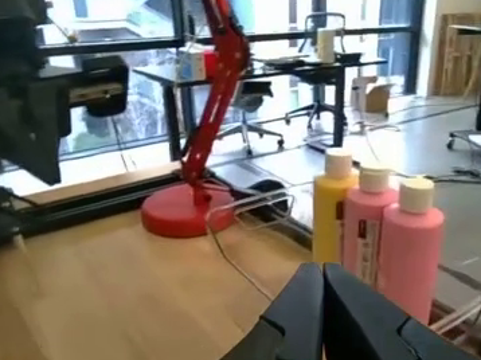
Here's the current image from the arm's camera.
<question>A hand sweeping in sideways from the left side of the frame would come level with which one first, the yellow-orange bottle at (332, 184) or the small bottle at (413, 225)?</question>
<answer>the yellow-orange bottle</answer>
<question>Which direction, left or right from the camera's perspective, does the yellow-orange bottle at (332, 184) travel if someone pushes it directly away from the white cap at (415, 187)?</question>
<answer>left</answer>
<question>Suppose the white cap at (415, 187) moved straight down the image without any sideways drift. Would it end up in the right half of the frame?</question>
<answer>yes</answer>
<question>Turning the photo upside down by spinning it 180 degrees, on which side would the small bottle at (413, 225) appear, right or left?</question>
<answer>left</answer>
